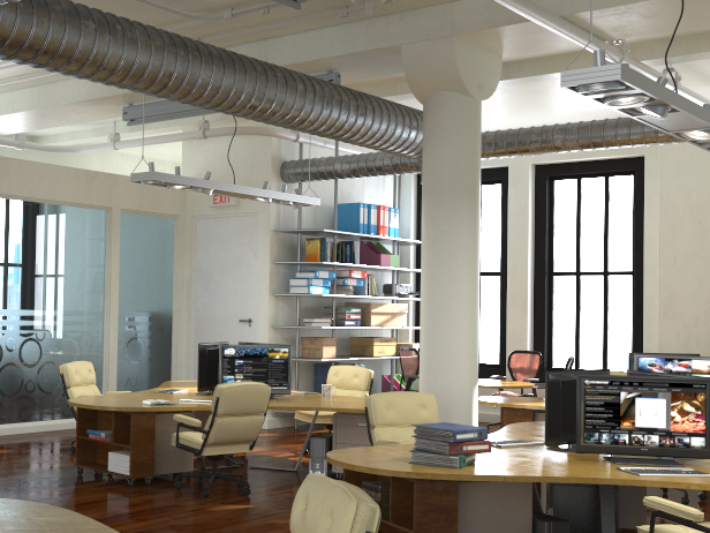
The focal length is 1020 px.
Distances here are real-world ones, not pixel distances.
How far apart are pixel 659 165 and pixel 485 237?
24.9 ft

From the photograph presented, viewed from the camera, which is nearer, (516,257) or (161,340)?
(161,340)

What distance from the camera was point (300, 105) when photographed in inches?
365

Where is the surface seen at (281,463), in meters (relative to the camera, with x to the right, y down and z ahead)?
(-0.78, 2.13, 11.24)

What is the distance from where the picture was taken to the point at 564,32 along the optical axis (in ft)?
30.4

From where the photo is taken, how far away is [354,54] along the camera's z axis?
1023 centimetres

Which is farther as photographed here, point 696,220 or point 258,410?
point 696,220

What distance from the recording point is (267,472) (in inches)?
415

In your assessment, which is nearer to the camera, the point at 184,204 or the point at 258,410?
the point at 258,410

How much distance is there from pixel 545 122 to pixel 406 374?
4144 millimetres

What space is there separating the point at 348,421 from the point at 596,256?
1326cm

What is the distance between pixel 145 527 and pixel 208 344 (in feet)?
11.3

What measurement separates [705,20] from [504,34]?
5.07 ft

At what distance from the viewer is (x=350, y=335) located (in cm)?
1631

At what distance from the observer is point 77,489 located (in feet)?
29.1

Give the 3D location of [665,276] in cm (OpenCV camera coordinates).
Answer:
(405, 14, 1539)

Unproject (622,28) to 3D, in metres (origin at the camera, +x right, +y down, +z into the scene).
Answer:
(2.20, -2.03, 9.65)

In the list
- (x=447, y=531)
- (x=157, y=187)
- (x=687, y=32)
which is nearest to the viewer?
(x=447, y=531)

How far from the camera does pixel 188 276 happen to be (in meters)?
15.2

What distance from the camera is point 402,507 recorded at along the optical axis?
21.6ft

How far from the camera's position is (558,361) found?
22631 millimetres

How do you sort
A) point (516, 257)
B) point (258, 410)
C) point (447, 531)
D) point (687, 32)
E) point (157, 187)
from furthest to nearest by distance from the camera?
point (516, 257) → point (157, 187) → point (687, 32) → point (258, 410) → point (447, 531)

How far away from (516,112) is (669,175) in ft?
7.19
